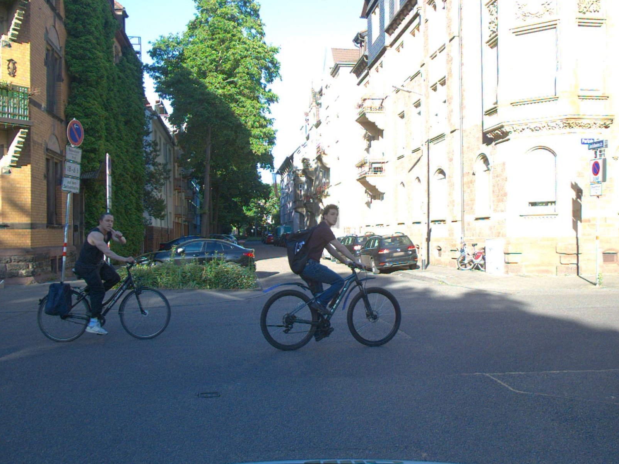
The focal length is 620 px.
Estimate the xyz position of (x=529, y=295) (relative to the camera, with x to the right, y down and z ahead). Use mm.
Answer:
(4984, 1370, 14101)

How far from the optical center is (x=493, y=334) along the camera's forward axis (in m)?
8.93

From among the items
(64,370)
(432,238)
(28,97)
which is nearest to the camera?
(64,370)

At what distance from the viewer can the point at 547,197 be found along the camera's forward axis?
19.9m

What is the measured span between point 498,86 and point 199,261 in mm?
11225

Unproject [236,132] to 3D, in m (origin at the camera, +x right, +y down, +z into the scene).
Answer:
(-4.98, -6.53, 42.93)

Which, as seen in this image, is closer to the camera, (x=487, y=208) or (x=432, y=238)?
(x=487, y=208)

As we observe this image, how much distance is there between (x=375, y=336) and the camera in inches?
320

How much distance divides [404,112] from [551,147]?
14010 mm

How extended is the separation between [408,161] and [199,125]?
19.0m

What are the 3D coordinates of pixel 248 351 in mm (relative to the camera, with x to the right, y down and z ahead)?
(-762, 1425, 7833)

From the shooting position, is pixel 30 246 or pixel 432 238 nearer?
pixel 30 246

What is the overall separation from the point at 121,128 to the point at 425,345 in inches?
1027

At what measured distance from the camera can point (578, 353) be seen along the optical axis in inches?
299

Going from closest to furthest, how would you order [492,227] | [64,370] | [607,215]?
[64,370], [607,215], [492,227]

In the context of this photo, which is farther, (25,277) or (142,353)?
(25,277)

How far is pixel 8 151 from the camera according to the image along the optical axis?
58.4 feet

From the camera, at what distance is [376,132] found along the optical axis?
3849cm

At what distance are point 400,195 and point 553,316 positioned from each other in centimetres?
2407

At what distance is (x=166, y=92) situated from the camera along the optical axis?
47.3 metres

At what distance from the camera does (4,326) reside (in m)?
10.7

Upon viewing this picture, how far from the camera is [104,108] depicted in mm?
27080

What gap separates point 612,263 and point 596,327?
11370mm
